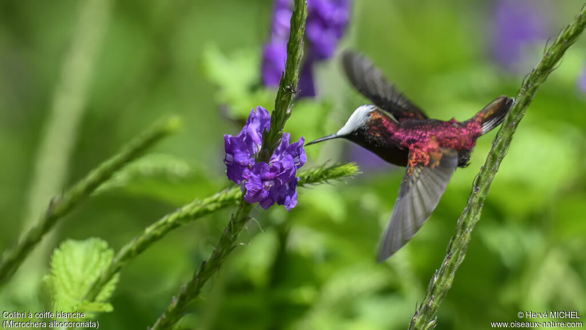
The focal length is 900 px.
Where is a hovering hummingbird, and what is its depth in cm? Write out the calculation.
Pixel: (410, 145)
Edge pixels: (356, 54), (435, 207)
Apparent span = sqrt((435 - 356)^2 + (207 - 54)^2) = 172 px
Physical span ≈ 5.4 cm
Distance = focal length * physical span / apparent span = 900 * 5.4 / 172 = 28.3 cm
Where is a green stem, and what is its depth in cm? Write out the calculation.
Pixel: (199, 212)
Edge pixels: (82, 299), (351, 163)
Apparent span = sqrt((351 - 82)^2 + (299 - 163)^2) = 301 px
Physical span ≈ 8.4 cm
Distance = focal length * physical span / apparent span = 900 * 8.4 / 301 = 25.1 cm
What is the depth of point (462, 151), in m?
0.29
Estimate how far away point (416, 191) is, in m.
0.26
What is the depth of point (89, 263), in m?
0.28
